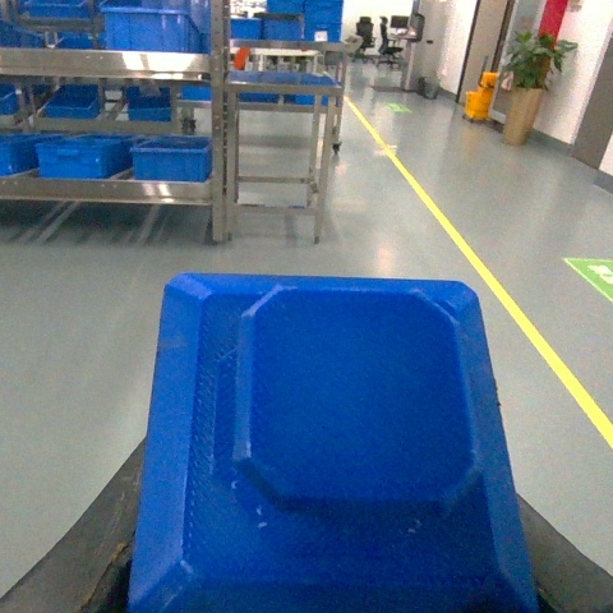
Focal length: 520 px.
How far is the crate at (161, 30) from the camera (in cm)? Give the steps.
Physical span ≈ 39.5 cm
Edges: (105, 27), (198, 32)
Span in the image = √((198 - 105)² + (32 - 27)²) = 93 px
Depth = focal length × physical span / span in the image = 520 × 39.5 / 93 = 220.9 cm
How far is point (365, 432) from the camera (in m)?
0.063
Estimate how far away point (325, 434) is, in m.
0.063
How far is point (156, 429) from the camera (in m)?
0.065
